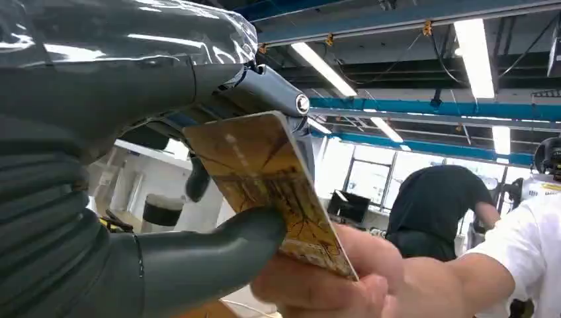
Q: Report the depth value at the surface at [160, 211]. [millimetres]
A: 648 millimetres
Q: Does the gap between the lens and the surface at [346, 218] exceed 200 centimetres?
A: yes
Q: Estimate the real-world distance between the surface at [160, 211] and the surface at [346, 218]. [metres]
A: 2.30 metres
